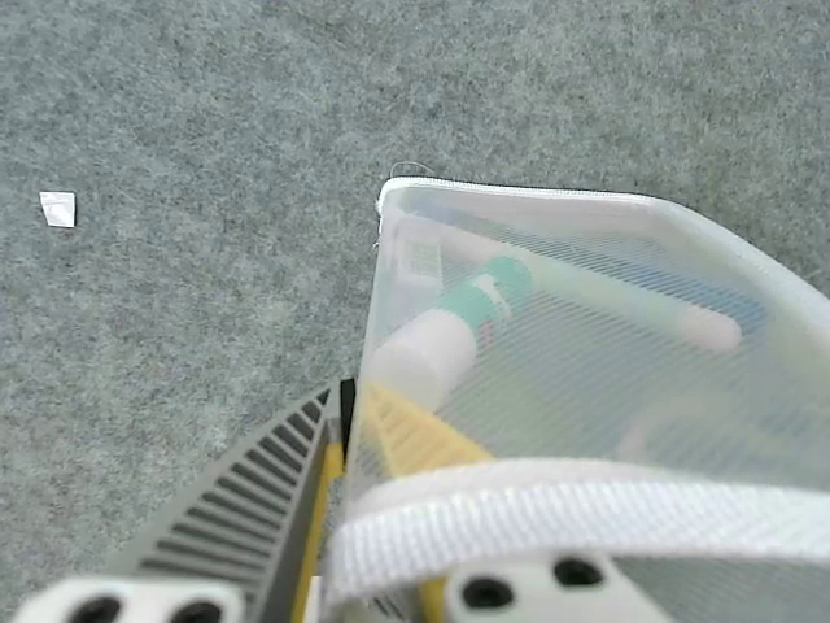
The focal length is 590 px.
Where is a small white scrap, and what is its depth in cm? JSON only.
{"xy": [57, 207], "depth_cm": 24.6}
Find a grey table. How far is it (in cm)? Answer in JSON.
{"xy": [193, 130], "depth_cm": 25.0}
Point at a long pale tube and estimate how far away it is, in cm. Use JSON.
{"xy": [621, 305], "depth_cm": 20.3}
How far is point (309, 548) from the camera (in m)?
0.076
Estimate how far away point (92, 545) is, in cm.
25.7
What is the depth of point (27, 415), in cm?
25.0
